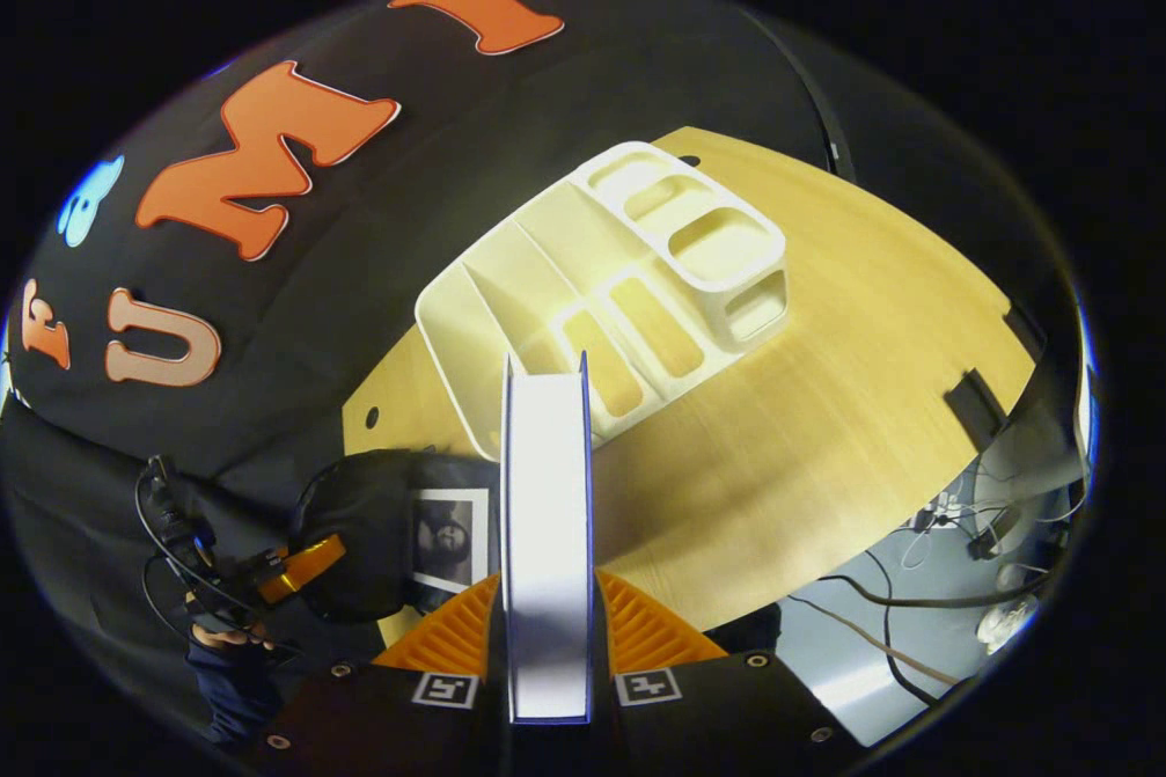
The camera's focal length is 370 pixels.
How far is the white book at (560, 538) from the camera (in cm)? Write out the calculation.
True span ≈ 3.4 cm
Edges: (501, 538), (592, 538)
Span in pixels = 592 - 501 = 91 px
Distance = focal length × true span / span in pixels = 370 × 3.4 / 91 = 13.8 cm
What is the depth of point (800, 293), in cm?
31.9
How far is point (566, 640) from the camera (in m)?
0.116
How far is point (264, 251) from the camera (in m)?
0.409
